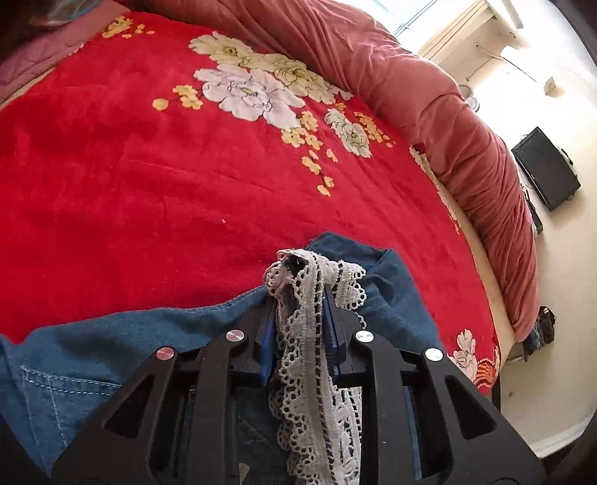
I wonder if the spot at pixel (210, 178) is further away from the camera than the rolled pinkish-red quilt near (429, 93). no
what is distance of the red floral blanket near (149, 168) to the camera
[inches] The depth is 5.2 inches.
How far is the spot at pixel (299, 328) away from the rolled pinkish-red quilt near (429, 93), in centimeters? Straight line: 72.8 centimeters.
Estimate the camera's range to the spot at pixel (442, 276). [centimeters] Around 29.8 centimeters.
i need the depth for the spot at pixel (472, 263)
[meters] 0.419 meters from the camera.
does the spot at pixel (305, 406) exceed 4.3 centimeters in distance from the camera yes
